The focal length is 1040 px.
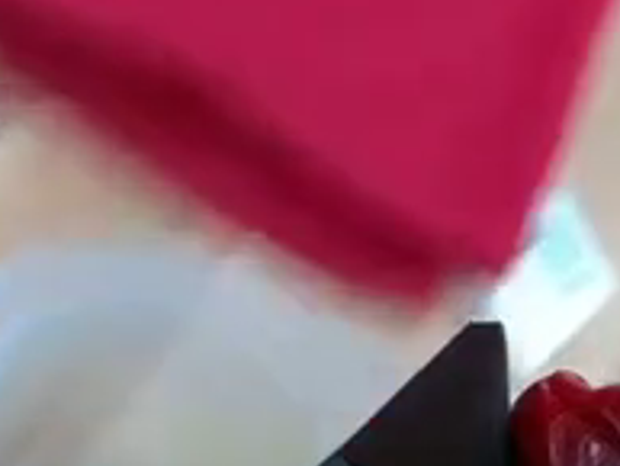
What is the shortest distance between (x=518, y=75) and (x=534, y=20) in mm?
15

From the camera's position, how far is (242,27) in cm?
19.3

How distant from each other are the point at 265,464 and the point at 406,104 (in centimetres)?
7.3

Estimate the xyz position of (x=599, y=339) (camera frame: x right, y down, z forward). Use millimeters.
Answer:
(64, 24, 225)

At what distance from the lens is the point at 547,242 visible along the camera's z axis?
0.225m

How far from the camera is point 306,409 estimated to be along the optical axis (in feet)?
0.639

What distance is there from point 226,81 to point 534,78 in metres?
0.072

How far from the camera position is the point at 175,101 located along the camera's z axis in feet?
0.620

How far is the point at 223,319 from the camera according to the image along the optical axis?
0.193 metres

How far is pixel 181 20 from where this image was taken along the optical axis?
0.187 metres

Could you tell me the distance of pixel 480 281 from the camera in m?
0.209

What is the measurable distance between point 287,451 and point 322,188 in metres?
0.048

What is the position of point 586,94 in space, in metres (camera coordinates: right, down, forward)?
(0.066, -0.033, 0.241)

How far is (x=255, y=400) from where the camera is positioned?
192 mm

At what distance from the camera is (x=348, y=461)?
74 millimetres

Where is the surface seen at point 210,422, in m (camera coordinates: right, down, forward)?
(-0.016, 0.033, 0.187)
